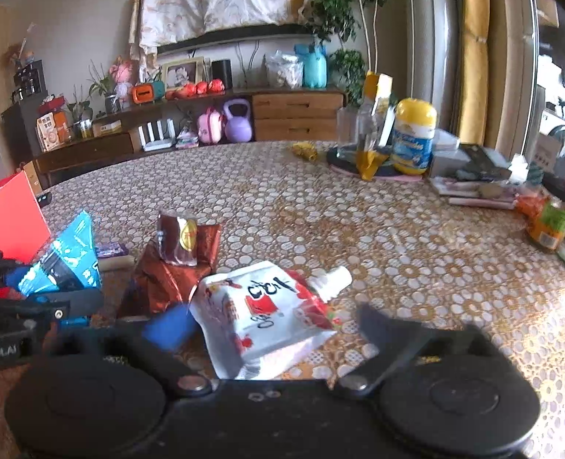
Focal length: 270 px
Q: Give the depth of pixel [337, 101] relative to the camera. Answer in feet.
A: The depth at pixel [337, 101] is 4.4 feet.
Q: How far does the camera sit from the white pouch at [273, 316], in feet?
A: The depth at the white pouch at [273, 316] is 0.5 feet.
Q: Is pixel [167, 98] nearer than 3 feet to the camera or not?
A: nope
